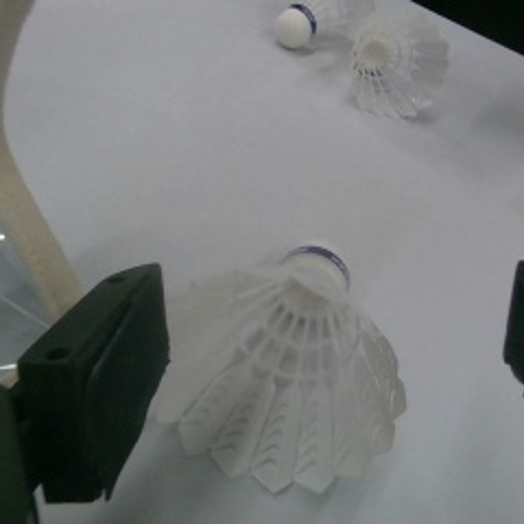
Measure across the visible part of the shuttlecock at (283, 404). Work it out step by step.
Real size: about 7.9 cm
Edges: (226, 273), (322, 491)
Size in pixels = sqrt((322 - 226)^2 + (491 - 273)^2) = 238 px
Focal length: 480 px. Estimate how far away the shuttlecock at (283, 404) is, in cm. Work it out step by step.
Depth = focal length * real size / size in pixels = 480 * 7.9 / 238 = 15.9 cm
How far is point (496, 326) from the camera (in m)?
0.20
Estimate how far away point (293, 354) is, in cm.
15.5
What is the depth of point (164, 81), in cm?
26.5
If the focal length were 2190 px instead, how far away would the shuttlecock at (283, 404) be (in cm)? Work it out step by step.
Depth = focal length * real size / size in pixels = 2190 * 7.9 / 238 = 72.7 cm
